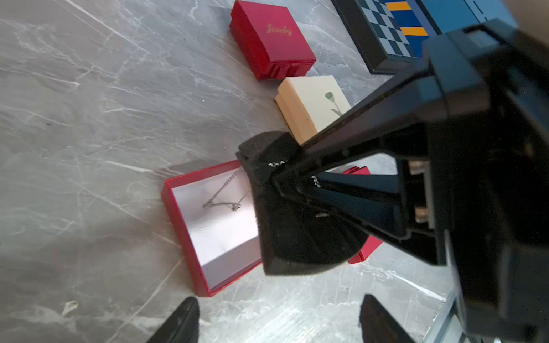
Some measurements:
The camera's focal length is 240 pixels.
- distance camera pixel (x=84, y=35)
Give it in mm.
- Its depth is about 214 mm.
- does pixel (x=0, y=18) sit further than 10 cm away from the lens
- Yes
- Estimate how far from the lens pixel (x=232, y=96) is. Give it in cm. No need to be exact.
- About 27 cm.
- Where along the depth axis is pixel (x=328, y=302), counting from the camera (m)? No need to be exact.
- Depth: 0.23 m.
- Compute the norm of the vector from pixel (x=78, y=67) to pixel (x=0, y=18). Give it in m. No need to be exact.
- My estimate is 0.06 m.
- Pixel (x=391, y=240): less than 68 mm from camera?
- No
